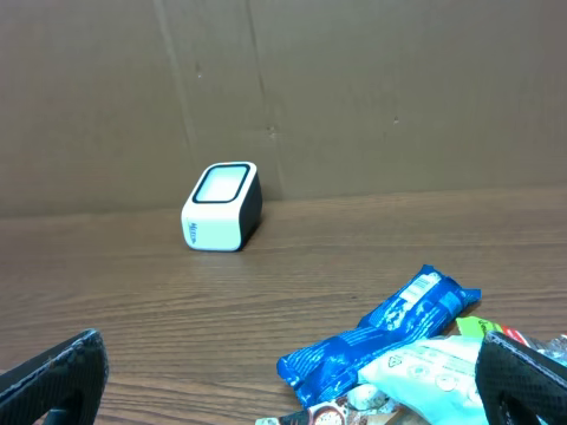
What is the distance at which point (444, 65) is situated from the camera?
0.518 m

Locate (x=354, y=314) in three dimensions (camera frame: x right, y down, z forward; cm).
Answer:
(7.0, 10.0, 37.6)

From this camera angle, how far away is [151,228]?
25.51 inches

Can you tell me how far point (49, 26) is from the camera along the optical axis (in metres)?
0.623

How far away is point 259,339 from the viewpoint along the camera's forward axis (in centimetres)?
36.7

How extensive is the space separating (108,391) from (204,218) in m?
0.239

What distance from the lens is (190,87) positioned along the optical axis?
0.615 metres

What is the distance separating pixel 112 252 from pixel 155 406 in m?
0.329

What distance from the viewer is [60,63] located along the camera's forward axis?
0.648 metres

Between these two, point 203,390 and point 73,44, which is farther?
point 73,44

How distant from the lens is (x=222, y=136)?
639 millimetres

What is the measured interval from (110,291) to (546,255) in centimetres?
51.5

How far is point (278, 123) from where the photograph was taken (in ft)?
1.996

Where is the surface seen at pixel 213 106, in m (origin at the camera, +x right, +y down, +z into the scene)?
(-0.113, -0.171, 0.621)

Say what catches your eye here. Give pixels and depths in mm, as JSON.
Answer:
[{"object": "blue packet", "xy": [388, 337], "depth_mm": 316}, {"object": "brown cardboard wall", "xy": [388, 95], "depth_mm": 551}, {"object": "scanner", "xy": [220, 206], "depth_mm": 520}]

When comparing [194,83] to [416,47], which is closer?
[416,47]

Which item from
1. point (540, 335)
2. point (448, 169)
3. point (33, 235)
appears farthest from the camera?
point (33, 235)

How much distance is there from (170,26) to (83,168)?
1.076ft
